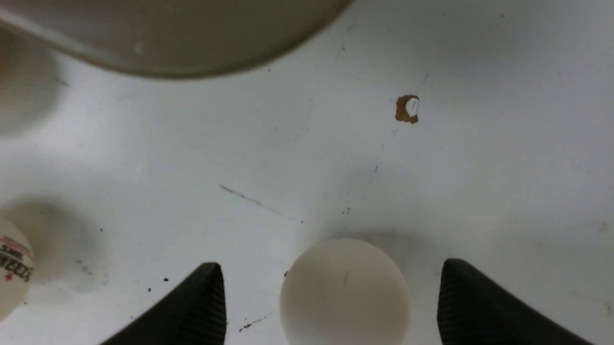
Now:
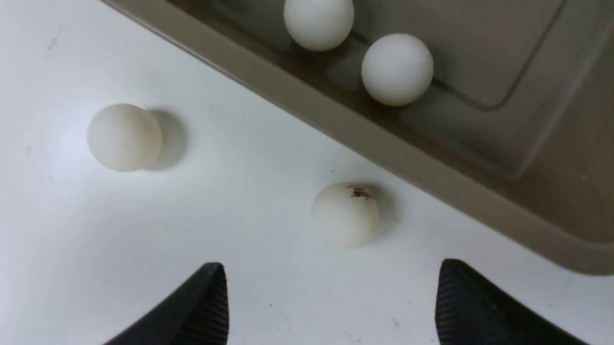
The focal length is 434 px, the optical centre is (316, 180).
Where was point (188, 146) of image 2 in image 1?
out of view
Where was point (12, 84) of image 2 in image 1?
out of view
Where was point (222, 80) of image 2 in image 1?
out of view
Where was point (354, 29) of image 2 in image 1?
out of view
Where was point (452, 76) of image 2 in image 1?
out of view
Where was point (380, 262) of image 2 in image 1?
[42, 160]
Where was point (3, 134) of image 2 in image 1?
out of view
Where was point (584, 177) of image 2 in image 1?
out of view
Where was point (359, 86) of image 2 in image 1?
out of view
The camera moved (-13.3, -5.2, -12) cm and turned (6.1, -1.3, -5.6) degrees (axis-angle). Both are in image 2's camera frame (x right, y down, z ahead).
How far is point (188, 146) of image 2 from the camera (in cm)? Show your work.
In image 1: out of view, so can't triangulate
Depth by eye ≈ 27.9 cm
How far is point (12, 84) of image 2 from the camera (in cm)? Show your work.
In image 1: out of view, so can't triangulate
Depth by eye ≈ 28.3 cm
